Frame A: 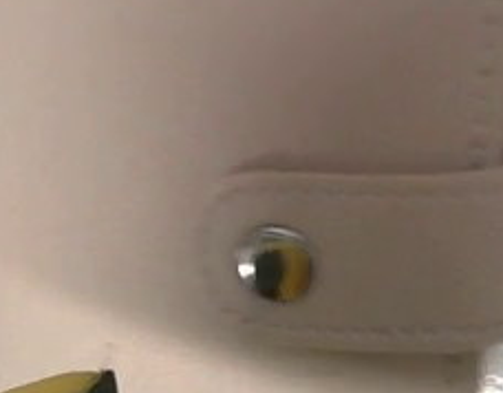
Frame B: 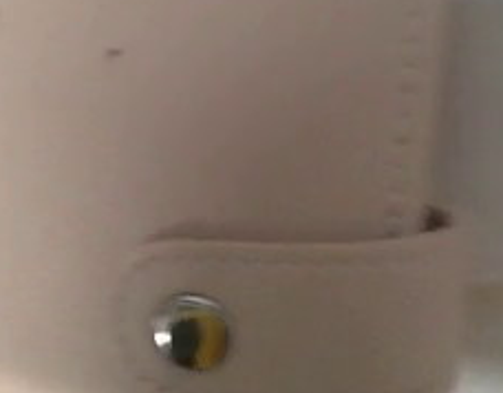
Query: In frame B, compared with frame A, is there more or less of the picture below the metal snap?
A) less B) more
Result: A)
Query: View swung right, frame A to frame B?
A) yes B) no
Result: A)
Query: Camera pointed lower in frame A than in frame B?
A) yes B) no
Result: A)
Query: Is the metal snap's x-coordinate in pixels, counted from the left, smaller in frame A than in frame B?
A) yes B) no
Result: B)
